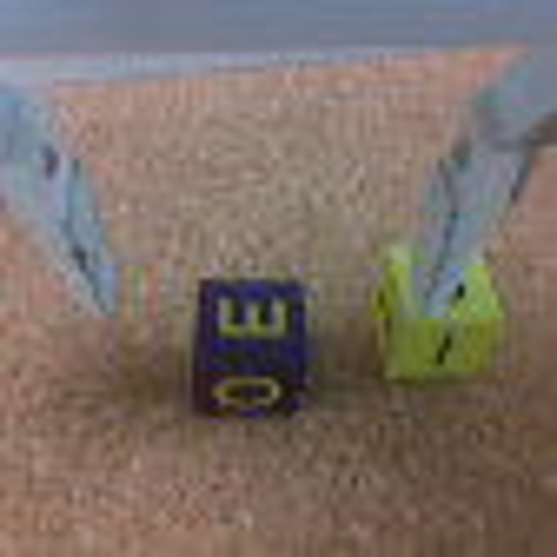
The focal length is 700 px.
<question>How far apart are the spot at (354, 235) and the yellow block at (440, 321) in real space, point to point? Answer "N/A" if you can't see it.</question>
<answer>7.9 cm</answer>
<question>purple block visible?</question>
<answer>Yes</answer>
